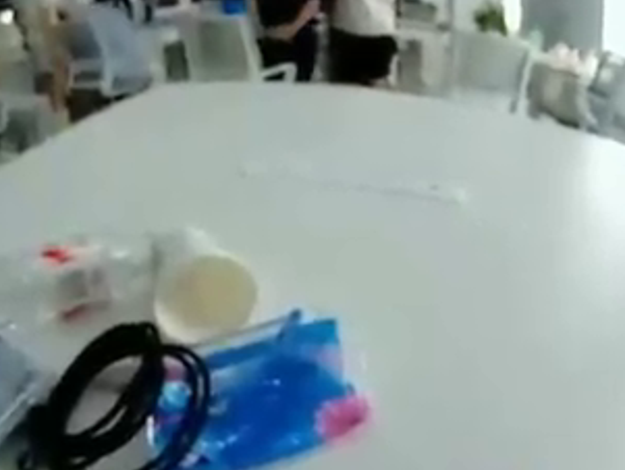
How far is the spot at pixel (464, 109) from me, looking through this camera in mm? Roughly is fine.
955 mm

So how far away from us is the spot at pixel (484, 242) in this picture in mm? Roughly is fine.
441 mm

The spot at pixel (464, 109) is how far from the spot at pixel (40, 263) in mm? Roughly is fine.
929 mm

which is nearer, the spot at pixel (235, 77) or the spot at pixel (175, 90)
The spot at pixel (175, 90)

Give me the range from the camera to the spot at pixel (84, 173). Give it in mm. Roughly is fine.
575 mm

